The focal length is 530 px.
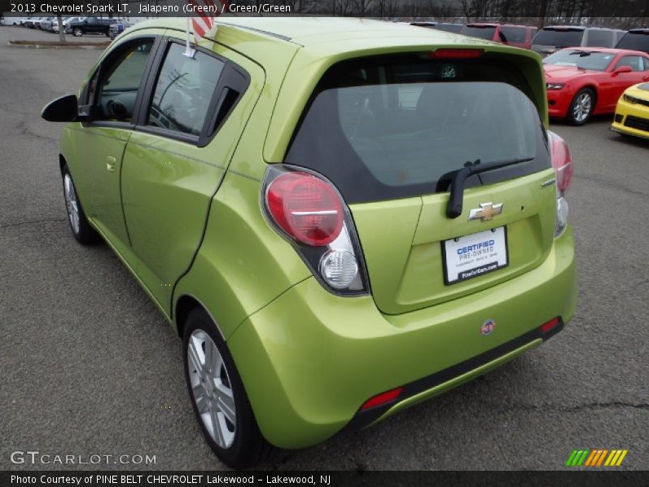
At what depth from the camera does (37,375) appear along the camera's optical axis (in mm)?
2688

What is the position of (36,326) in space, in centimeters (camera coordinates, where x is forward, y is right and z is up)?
(312, -171, -49)

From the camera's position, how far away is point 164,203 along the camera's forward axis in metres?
2.32

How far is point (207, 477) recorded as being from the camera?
84.3 inches

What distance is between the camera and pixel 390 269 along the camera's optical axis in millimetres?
1777

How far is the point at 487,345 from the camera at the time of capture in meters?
2.02

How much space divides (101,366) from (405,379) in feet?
5.72

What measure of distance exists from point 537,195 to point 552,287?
0.39m

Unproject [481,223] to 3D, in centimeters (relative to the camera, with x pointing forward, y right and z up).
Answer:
(195, 58, 7)

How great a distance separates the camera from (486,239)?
2.01 meters

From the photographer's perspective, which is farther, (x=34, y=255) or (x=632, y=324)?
(x=34, y=255)

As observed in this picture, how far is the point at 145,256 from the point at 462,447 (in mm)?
1787

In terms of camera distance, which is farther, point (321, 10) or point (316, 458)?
point (321, 10)

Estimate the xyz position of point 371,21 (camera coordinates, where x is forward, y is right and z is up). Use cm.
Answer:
(269, 24, 113)

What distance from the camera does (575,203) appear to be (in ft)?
18.9

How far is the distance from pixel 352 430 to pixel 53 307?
7.76ft

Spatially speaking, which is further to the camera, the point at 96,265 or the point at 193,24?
the point at 96,265

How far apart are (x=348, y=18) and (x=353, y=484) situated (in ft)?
7.73

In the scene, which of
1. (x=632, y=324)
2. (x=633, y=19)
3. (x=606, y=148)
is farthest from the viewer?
(x=633, y=19)

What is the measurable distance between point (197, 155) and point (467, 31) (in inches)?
652

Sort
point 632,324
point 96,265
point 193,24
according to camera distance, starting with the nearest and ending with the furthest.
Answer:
point 193,24 → point 632,324 → point 96,265

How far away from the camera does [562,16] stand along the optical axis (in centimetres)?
4042

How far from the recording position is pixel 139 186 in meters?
2.57
